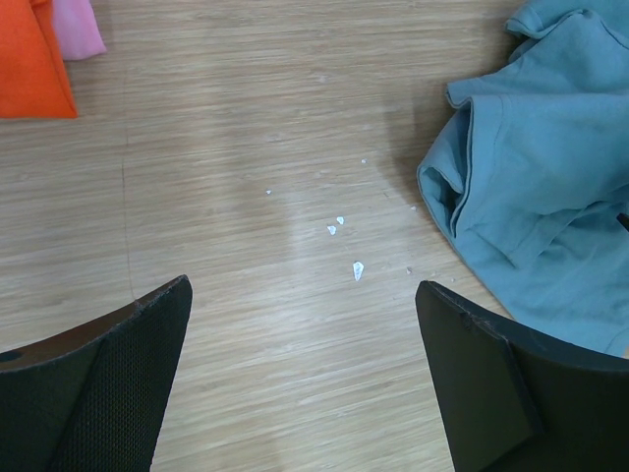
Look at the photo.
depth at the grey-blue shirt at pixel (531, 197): 327 millimeters
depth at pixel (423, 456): 363 millimeters
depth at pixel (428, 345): 135 millimeters
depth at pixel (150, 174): 278 millimeters
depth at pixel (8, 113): 223 millimeters
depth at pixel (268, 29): 285 millimeters
